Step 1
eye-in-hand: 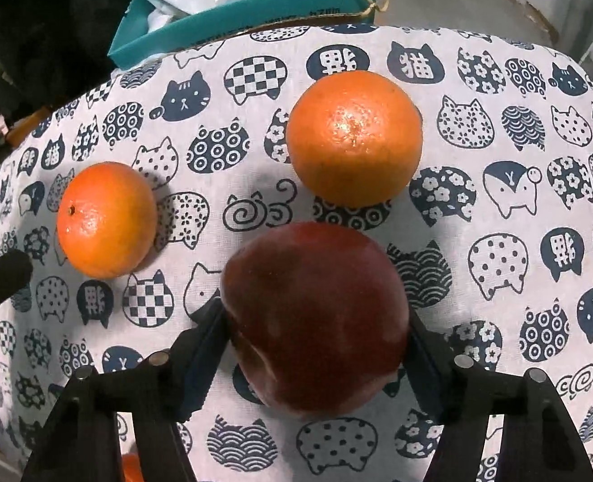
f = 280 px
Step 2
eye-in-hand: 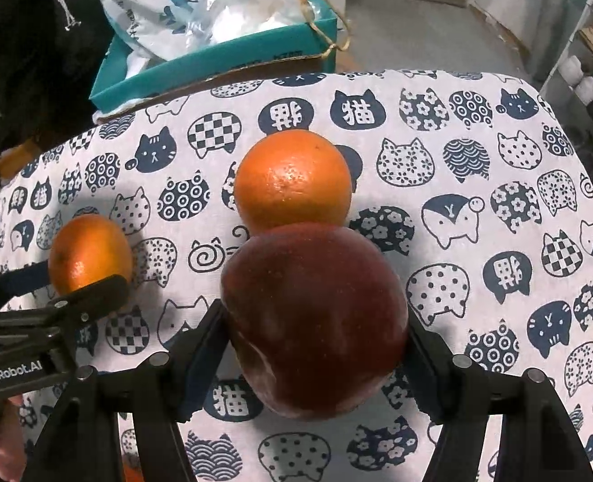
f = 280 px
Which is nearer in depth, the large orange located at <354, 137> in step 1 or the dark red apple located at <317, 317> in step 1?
the dark red apple

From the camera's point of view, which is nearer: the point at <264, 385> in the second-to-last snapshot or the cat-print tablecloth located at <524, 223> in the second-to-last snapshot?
the point at <264, 385> in the second-to-last snapshot

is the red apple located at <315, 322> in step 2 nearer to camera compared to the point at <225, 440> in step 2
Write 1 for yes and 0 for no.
1

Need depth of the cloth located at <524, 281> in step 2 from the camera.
13.5 centimeters

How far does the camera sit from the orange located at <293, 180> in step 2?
12.3 centimeters

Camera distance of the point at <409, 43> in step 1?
13.7 centimeters

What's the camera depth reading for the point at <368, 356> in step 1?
7.8 centimeters

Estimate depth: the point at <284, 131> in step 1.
15.3 centimeters

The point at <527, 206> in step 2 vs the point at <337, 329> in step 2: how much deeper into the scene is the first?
7.3 centimeters

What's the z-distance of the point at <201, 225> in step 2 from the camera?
17.7 centimeters

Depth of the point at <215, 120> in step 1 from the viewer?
16.0 centimeters

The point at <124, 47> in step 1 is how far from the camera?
23.2 centimeters

